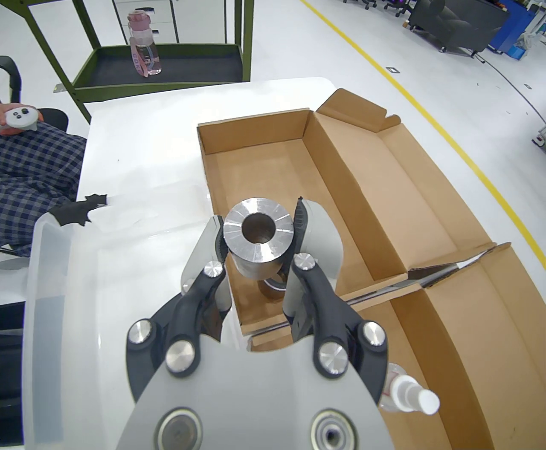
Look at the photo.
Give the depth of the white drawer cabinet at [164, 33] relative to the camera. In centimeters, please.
141.6 cm
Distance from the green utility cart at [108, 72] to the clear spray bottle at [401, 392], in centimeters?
124.1 cm
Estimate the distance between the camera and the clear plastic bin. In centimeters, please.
27.3 cm
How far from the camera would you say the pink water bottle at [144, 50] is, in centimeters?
75.4 cm
